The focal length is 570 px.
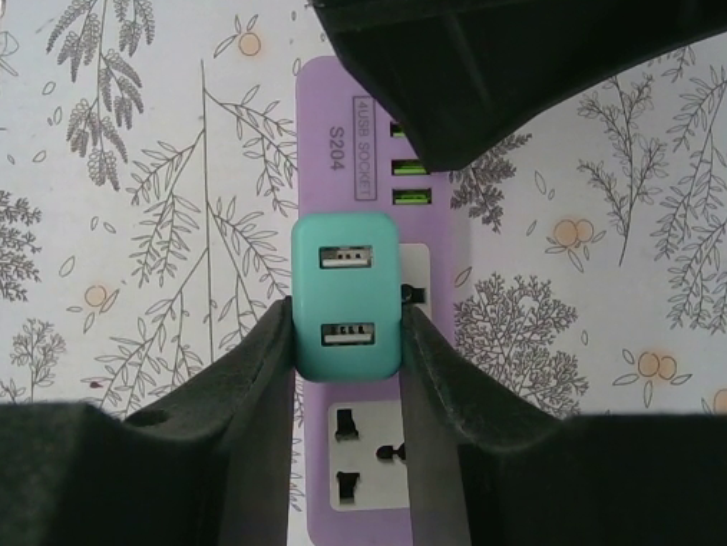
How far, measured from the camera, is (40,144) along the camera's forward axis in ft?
0.65

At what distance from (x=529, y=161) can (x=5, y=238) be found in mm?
195

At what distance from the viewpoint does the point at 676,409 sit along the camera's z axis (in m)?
0.23

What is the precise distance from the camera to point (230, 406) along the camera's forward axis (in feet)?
0.27

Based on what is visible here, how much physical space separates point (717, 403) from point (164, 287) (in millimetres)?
220

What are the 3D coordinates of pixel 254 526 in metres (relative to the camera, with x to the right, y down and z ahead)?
(-0.014, 0.033, 0.075)

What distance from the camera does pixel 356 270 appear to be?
0.437 ft

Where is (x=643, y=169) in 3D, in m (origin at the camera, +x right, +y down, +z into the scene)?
(0.112, -0.041, 0.224)

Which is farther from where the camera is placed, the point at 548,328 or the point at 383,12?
the point at 548,328

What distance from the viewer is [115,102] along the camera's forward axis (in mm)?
200

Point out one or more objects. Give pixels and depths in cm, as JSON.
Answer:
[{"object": "teal plug", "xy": [347, 294], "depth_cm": 13.3}]

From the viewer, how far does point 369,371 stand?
13.2 cm

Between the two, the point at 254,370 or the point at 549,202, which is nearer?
the point at 254,370

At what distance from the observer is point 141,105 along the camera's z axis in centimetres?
20.1

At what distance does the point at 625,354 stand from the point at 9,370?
228 millimetres

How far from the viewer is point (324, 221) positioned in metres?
0.13

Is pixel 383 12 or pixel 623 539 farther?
pixel 383 12

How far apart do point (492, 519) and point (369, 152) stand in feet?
0.45
